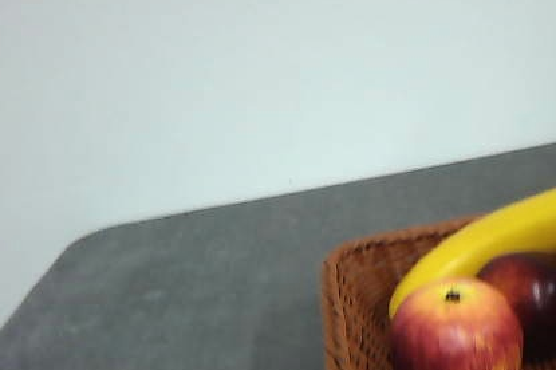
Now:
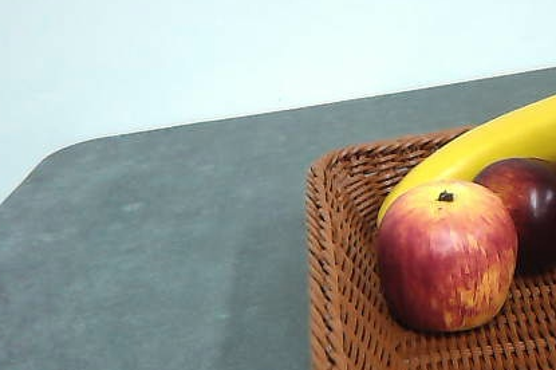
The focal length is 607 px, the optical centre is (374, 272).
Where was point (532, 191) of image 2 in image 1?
[534, 284]
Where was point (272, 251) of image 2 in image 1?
[288, 338]
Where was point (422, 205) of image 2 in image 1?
[431, 305]
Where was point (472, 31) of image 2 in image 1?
[472, 114]
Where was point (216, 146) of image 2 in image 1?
[232, 230]
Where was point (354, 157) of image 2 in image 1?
[364, 249]
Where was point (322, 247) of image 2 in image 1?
[337, 344]
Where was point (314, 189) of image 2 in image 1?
[327, 284]
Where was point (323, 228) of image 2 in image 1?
[337, 324]
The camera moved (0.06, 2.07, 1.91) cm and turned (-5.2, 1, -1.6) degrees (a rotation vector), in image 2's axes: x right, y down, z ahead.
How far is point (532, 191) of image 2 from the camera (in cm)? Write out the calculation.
Same point in image 1: (534, 284)
Lens distortion: small
Without the rotation = (534, 284) rotated by (5.2, -1, 1.6) degrees = (523, 233)
Shift in y = 233 − 191 = 42 px
Pixels from centre = 233 − 272 = -39 px
Depth = (focal length × move down − pixels from centre × move ahead) / shift = (607 × 2.07 − (-39) × 1.91) / 42 = (1256.49 − (-74.49)) / 42 = 1330.98 / 42 = 31.7 cm
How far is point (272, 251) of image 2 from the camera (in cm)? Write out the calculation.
Same point in image 1: (288, 338)
Lens distortion: small
Without the rotation = (288, 338) rotated by (5.2, -1, 1.6) degrees = (277, 280)
Shift in y = 280 − 251 = 29 px
Pixels from centre = 280 − 272 = 8 px
Depth = (focal length × move down − pixels from centre × move ahead) / shift = (607 × 2.07 − 8 × 1.91) / 29 = (1256.49 − 15.28) / 29 = 1241.21 / 29 = 42.8 cm
